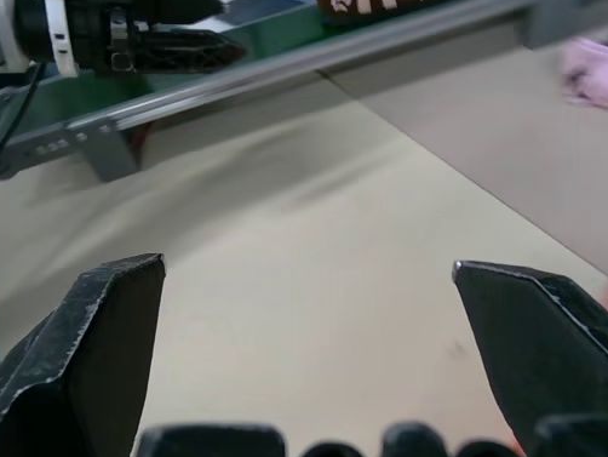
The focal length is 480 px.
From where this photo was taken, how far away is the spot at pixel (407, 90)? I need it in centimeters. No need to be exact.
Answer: 49
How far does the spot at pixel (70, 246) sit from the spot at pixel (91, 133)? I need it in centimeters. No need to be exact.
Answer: 11
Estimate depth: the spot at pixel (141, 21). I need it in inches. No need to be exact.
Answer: 13
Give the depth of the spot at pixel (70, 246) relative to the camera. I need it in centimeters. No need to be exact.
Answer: 43
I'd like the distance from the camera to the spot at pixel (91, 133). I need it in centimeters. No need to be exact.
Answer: 40
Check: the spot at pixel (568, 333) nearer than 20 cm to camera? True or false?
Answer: true
